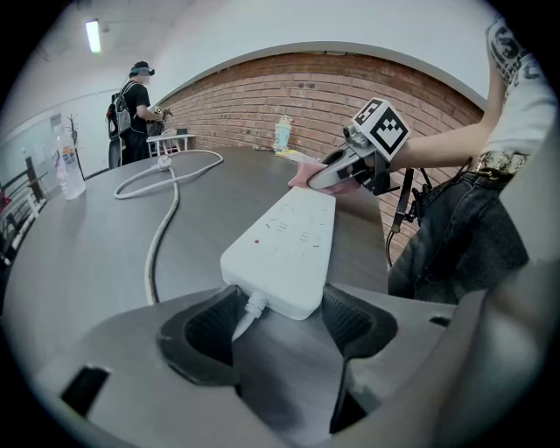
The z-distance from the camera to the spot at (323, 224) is sixteen centimetres.
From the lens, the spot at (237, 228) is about seventeen centimetres away.
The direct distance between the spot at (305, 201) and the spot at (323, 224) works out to six centimetres.
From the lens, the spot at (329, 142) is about sixty-eight centimetres away.
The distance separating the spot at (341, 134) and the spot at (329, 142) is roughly eight centimetres.
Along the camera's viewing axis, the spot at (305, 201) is twenty centimetres out.
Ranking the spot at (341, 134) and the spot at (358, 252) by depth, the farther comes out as the spot at (341, 134).
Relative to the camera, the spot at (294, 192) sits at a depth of twenty-two centimetres.
